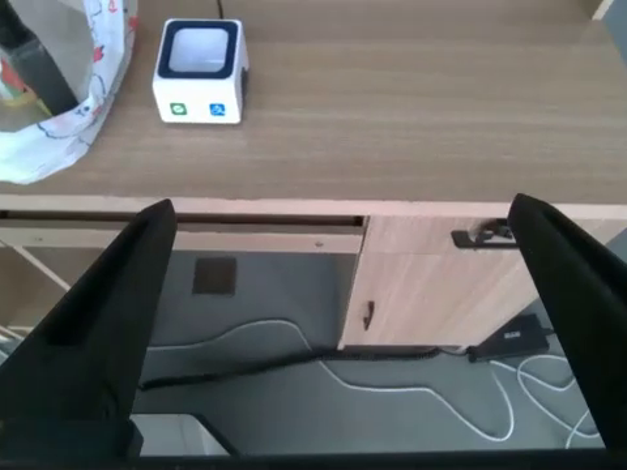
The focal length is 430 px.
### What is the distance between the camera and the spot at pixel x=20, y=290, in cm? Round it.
100 cm

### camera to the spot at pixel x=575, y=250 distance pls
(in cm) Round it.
10 cm

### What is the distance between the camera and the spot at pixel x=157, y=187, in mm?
453 mm

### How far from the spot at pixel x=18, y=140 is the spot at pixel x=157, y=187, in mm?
134 mm

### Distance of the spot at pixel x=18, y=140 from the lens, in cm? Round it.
41 cm

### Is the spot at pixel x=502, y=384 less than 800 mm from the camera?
no

